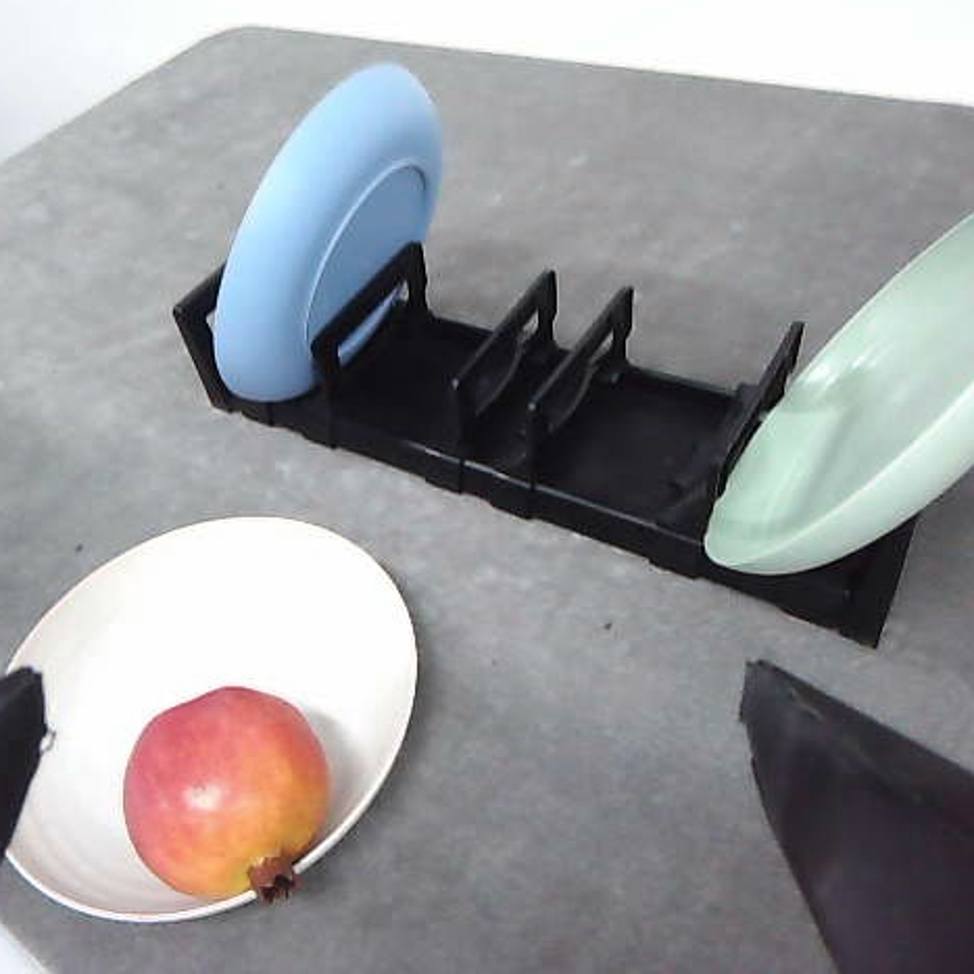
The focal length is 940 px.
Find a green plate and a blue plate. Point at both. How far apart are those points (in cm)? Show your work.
Green plate: at (933, 370), depth ≈ 41.3 cm
Blue plate: at (349, 186), depth ≈ 46.3 cm
Gap across the image ≈ 27.4 cm
Depth gap = 46.3 − 41.3 = 5.0 cm
Distance = √(gap across the image² + depth gap²) = √(27.4² + 5.0²) = 27.9 cm
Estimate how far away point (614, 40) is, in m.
0.826
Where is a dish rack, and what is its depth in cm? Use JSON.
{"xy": [580, 441], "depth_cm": 52.4}
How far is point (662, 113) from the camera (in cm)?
76.4
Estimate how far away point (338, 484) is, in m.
0.543
